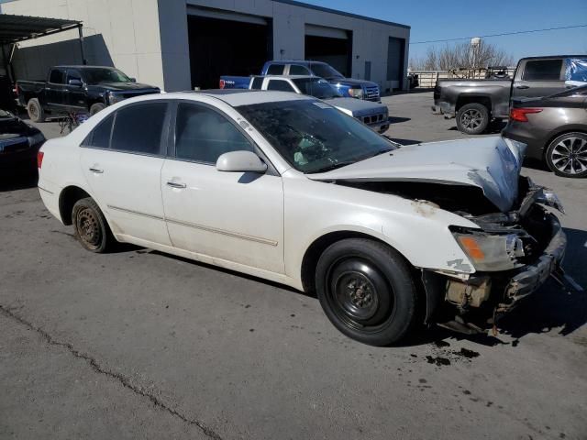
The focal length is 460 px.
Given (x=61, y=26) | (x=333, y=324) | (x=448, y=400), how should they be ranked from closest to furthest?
1. (x=448, y=400)
2. (x=333, y=324)
3. (x=61, y=26)

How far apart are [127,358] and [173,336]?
36cm

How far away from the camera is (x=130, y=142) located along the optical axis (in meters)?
4.21

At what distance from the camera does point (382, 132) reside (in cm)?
1164

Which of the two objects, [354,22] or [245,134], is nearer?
[245,134]

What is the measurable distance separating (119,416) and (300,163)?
1.99 meters

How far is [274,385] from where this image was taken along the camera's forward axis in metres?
2.70

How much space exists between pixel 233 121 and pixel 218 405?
2.06 m

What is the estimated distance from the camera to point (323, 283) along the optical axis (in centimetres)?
316

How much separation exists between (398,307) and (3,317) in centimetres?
304

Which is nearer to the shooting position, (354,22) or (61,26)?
(61,26)

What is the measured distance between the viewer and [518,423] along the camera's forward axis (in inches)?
92.2

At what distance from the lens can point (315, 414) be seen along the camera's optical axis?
2453mm

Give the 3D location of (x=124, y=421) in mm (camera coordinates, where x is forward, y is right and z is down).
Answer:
(2449, -908, 1080)

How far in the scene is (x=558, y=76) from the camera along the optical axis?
35.6 feet

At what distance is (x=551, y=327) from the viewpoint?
127 inches

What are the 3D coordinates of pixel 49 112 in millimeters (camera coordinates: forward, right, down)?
(15977, -8522, -3772)

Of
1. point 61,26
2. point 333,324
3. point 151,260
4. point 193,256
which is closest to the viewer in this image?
point 333,324

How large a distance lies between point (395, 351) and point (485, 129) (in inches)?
441

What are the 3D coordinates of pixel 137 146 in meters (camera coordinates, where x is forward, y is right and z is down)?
(4.15, -1.42, -0.67)

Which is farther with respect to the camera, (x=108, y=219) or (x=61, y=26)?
(x=61, y=26)

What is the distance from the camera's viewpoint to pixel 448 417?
241 cm

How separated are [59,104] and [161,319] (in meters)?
14.3
